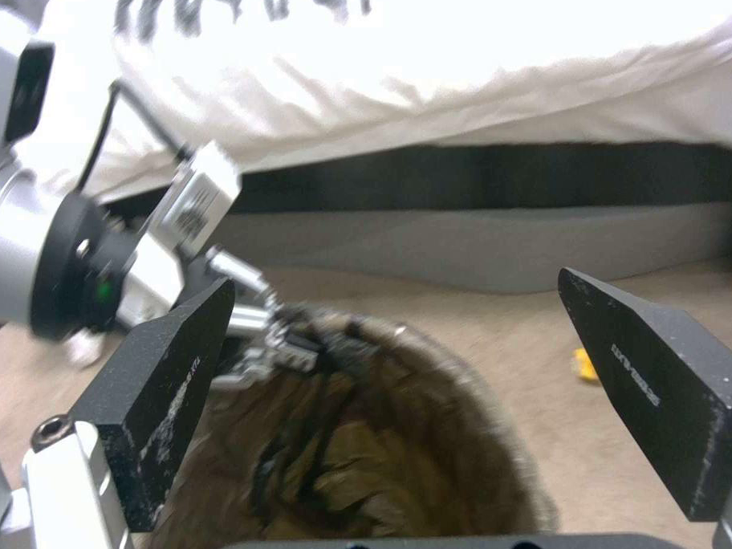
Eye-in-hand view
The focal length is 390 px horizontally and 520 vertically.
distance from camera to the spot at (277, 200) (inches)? about 42.7 inches
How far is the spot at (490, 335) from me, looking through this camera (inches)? about 39.3 inches
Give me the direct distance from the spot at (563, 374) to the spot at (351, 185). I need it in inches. about 25.4 inches
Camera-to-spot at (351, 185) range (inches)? about 42.9 inches
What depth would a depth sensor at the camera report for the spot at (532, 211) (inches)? about 43.5 inches
